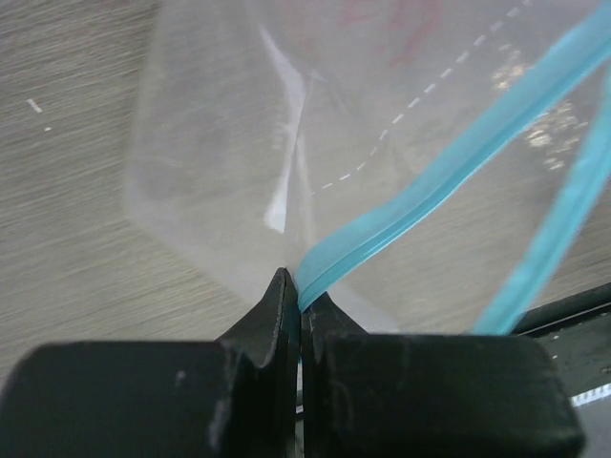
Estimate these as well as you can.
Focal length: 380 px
the spot at pixel column 307, row 25 z-depth = 29 cm
sensor-to-spot at pixel column 68, row 167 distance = 29 cm
the spot at pixel column 537, row 135 distance from viewpoint = 35 cm
nearer the camera, the spot at pixel column 542, row 160 or the spot at pixel column 385, row 78 = the spot at pixel column 385, row 78
lens-to-spot at pixel column 219, row 281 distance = 35 cm
